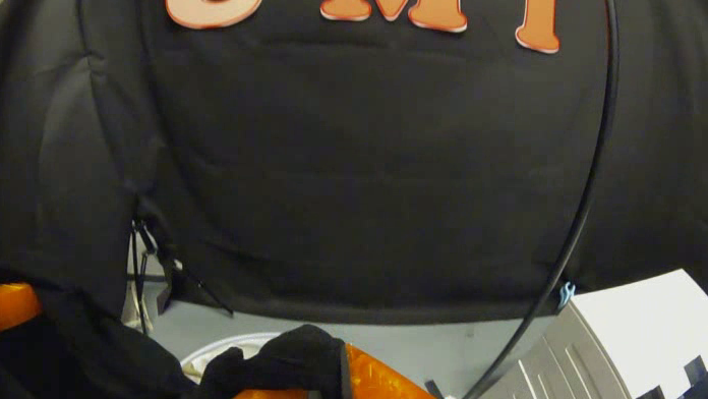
Judging from the image, how far is point (89, 36) from the thin black pole at (597, 157)? Spell it out.
Answer: One hundred sixteen centimetres
Camera distance of point (387, 185)? Spell it out.
Answer: Ninety-two centimetres
Could you estimate how far the thin black pole at (597, 157) is from the camera? Spell it out.
Answer: Thirty-eight centimetres
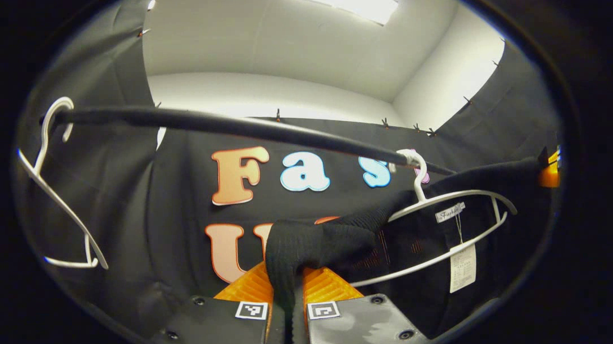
Judging from the image, how far is point (290, 140) from point (167, 266)? Spell it out.
Answer: Seventy-seven centimetres
Camera distance of the black rail at (244, 127)? Spell it out.
Answer: Thirteen centimetres
Could you estimate how far the black knit garment at (414, 235) is from the camera? Spell it out.
Answer: Twenty centimetres
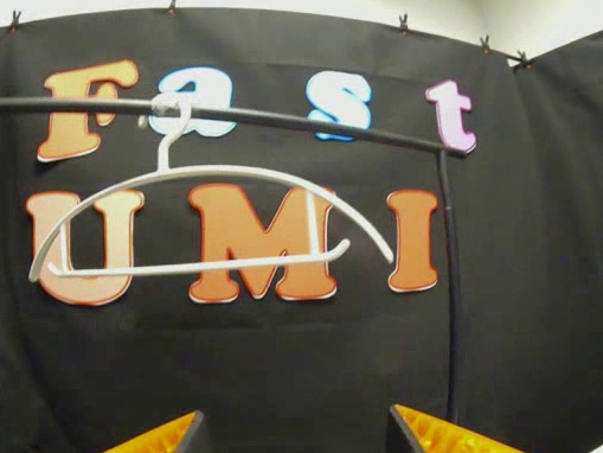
Judging from the image, how far is point (348, 223) from point (164, 402)? Spell it out.
Answer: Seventy-six centimetres
Camera distance of point (164, 402)? Spell it out.
Answer: Eighty-six centimetres
Could you estimate how far point (348, 223) is from the camera? Spell it out.
Answer: One hundred six centimetres
